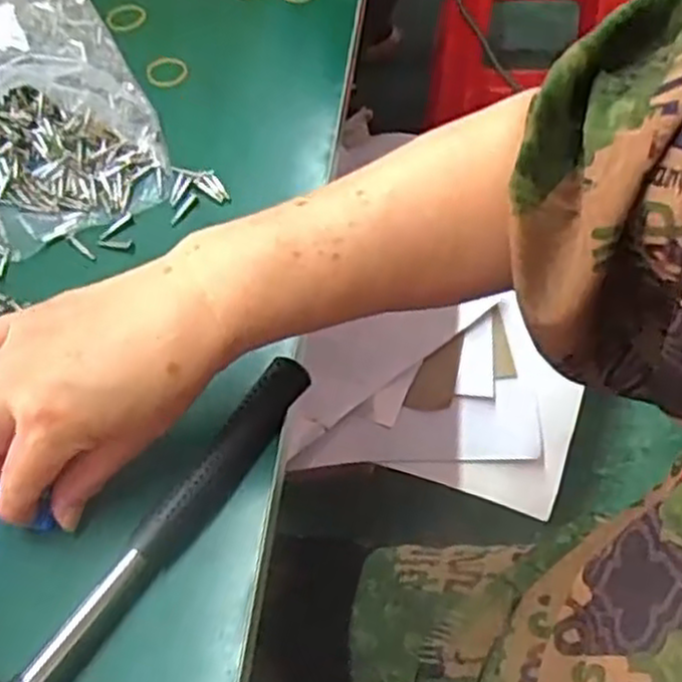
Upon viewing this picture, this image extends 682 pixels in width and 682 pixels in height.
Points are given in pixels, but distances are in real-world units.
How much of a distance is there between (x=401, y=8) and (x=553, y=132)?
1496 millimetres

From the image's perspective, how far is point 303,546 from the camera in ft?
1.86

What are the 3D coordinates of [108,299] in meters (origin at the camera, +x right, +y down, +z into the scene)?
(-0.107, -0.018, 0.362)

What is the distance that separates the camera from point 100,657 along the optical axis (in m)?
0.35

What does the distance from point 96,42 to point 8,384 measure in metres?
0.35

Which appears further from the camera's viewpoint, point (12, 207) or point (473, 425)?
point (473, 425)

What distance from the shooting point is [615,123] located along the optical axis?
1.109ft

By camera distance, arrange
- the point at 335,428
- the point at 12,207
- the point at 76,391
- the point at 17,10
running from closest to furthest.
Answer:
the point at 76,391 < the point at 12,207 < the point at 17,10 < the point at 335,428

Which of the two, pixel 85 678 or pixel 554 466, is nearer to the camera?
pixel 85 678

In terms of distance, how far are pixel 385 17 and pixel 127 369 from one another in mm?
1572

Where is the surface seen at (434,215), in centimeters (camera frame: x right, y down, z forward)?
(4.4, -5.7, 36.9)

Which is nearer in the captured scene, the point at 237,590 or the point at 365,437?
the point at 237,590

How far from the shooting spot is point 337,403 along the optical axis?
93.0 cm

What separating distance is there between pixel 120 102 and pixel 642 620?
477mm

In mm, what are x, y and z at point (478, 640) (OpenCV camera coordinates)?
(84, 183, 445)

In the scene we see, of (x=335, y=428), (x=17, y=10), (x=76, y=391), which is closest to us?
(x=76, y=391)

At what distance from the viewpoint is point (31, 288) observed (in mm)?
497

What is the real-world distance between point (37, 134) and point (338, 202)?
0.983 ft

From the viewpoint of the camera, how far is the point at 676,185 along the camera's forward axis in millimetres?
303

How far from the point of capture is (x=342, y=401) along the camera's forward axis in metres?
0.93

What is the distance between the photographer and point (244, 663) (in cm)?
34.5

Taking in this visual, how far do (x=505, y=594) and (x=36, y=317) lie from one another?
1.022 ft

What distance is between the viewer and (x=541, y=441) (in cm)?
97.0
